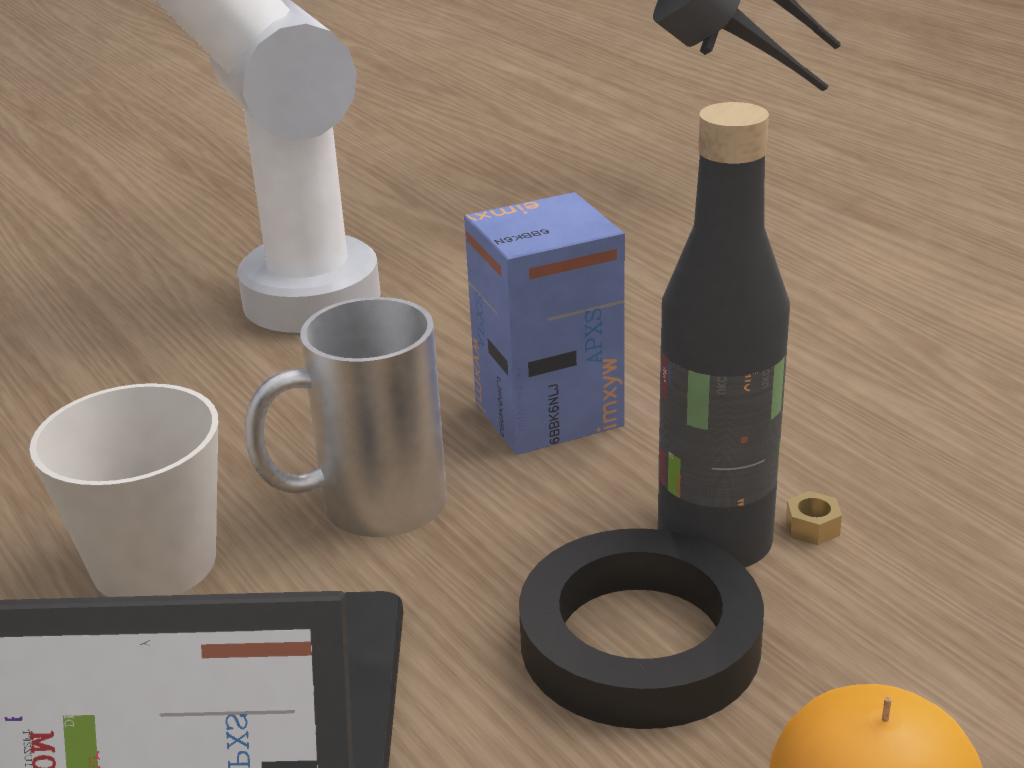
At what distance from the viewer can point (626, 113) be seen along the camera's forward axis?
1.261m

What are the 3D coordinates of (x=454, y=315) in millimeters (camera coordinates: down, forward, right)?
(-47, 940, -39)

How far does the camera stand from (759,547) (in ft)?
2.283

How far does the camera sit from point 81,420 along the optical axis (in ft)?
2.312

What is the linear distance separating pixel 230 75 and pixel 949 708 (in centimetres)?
55.4

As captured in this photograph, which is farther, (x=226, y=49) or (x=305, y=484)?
(x=226, y=49)

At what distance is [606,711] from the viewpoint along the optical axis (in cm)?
60.4

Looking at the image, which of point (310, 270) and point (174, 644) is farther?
point (310, 270)

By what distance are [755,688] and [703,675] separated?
3.9 cm

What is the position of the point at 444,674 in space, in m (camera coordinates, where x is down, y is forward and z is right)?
(0.135, 0.639, -0.031)

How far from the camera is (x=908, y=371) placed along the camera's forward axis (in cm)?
85.3

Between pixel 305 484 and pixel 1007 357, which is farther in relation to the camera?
pixel 1007 357

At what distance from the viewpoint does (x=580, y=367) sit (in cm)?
77.9

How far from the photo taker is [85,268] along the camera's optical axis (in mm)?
1027

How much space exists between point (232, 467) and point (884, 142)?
66.5 cm

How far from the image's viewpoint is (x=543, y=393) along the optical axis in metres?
0.777

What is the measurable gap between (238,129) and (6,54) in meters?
0.394

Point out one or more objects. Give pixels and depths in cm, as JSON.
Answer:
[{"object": "box", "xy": [547, 320], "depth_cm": 75.5}, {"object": "nut", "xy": [813, 518], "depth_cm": 70.7}]
